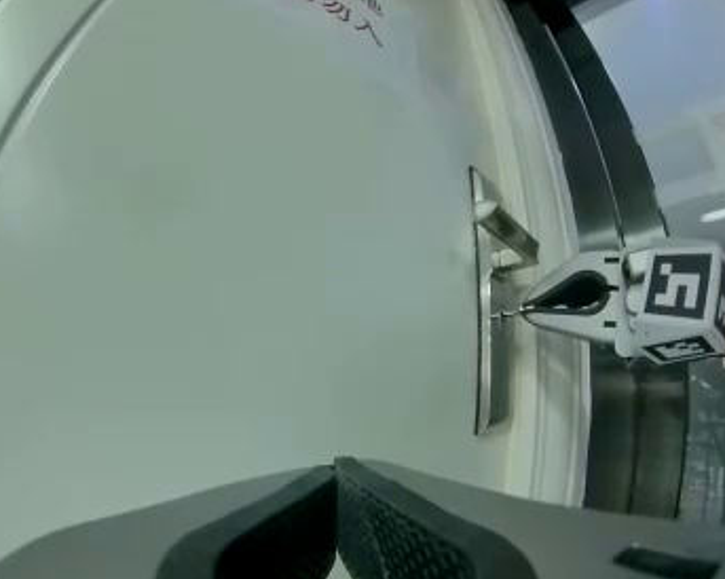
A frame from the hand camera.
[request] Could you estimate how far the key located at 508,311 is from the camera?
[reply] Close to 0.383 metres.
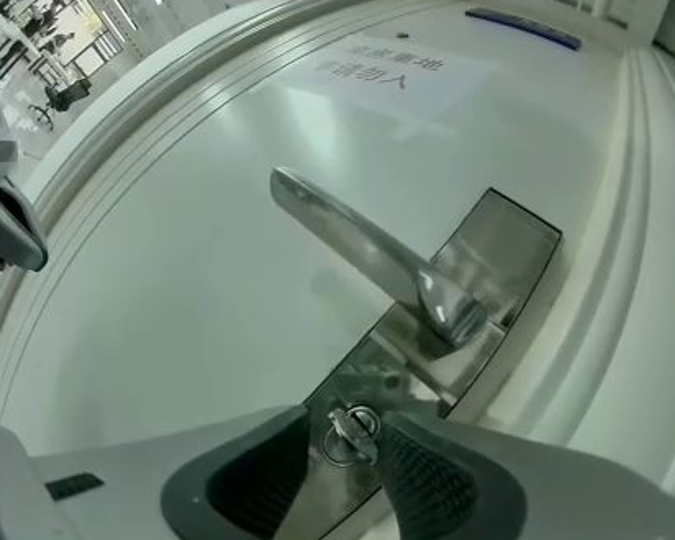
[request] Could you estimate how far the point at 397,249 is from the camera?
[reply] Close to 0.100 metres.
